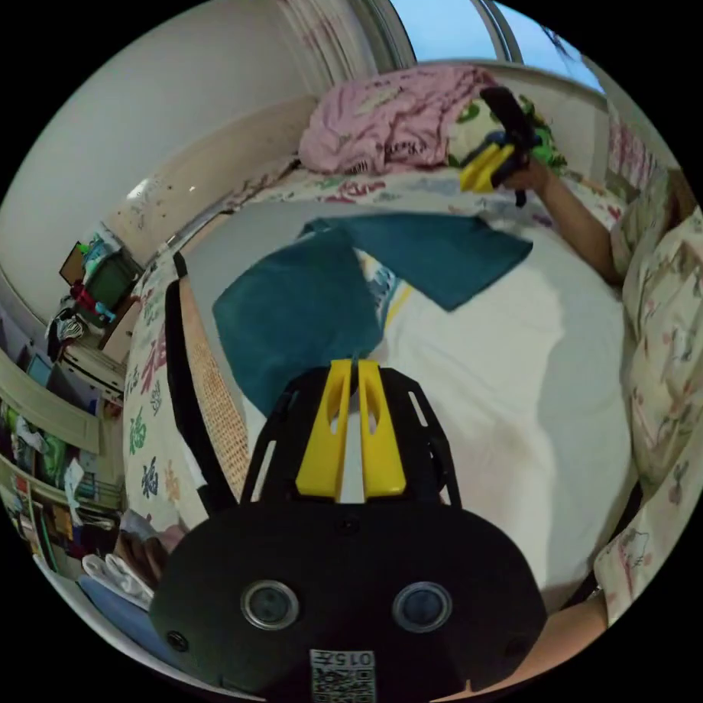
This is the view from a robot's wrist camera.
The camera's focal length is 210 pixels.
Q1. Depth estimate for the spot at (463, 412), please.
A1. 158mm

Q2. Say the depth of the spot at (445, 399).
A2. 168mm

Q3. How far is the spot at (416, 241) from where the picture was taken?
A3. 286mm

